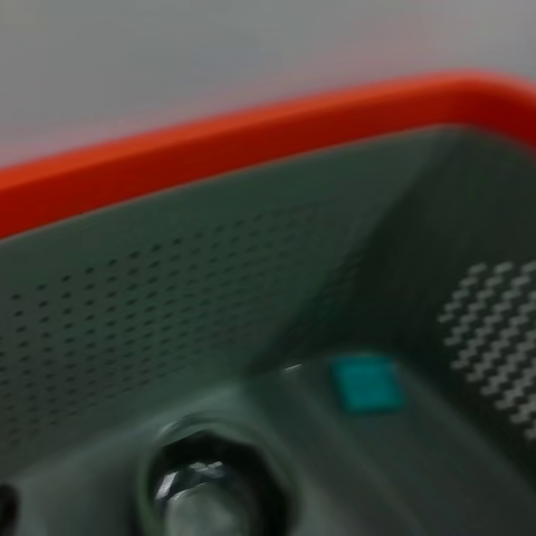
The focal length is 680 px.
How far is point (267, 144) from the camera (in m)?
0.26
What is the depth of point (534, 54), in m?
0.36
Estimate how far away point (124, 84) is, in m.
0.22
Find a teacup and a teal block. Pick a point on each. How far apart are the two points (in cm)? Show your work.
Teacup: at (212, 491), depth ≈ 33.9 cm
Teal block: at (367, 383), depth ≈ 39.8 cm
Difference across the image ≈ 10.3 cm
Depth difference = 39.8 - 33.9 = 5.9 cm
Distance = √(difference across the image² + depth difference²) = √(10.3² + 5.9²) = 11.9 cm
